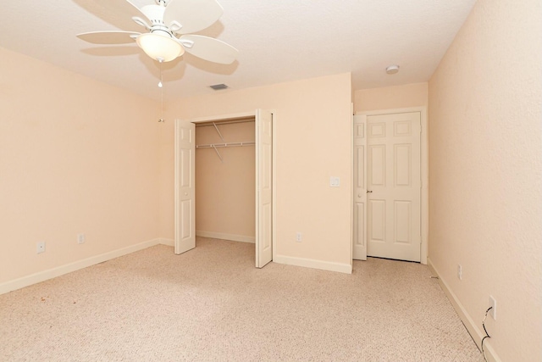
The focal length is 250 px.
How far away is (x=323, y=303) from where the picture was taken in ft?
7.75

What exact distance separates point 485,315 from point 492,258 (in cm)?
42

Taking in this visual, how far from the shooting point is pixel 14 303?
2346 mm

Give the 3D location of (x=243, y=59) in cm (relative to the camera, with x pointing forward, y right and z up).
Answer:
(279, -30, 133)

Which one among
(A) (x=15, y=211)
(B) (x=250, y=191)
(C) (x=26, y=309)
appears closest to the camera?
(C) (x=26, y=309)

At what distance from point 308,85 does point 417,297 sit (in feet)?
8.83

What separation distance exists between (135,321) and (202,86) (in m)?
2.96

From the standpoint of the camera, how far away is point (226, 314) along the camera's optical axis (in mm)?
2158

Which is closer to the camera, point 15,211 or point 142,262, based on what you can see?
point 15,211

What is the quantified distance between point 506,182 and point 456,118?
1041 millimetres

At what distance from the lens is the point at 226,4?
188 cm

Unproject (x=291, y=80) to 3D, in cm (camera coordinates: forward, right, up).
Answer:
(338, 28, 134)

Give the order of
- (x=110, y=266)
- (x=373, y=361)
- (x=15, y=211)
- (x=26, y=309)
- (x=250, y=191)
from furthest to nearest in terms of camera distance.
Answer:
(x=250, y=191), (x=110, y=266), (x=15, y=211), (x=26, y=309), (x=373, y=361)

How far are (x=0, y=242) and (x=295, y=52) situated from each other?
3.55 metres

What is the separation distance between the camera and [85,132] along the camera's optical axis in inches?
130

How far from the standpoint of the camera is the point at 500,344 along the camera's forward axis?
4.91 feet

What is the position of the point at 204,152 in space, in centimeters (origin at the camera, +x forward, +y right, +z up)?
(475, -125, 54)

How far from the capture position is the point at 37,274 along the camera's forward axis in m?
2.80

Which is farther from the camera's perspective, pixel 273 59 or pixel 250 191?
pixel 250 191

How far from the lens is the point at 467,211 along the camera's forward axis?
2016 mm

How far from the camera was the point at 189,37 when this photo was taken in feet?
5.43

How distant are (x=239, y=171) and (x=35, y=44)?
9.53 feet
